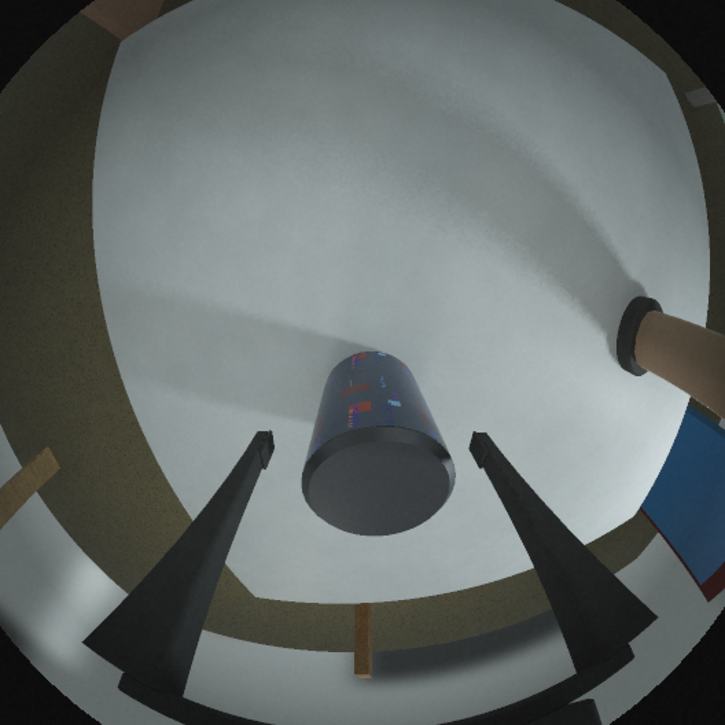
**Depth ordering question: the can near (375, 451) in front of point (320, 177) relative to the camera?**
yes

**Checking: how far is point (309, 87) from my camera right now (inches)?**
around 5.3 inches

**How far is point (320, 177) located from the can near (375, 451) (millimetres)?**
around 180 millimetres

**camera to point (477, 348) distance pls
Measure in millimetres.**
around 209 millimetres

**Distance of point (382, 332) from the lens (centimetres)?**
around 20.4 centimetres

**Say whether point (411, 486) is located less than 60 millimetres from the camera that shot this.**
no

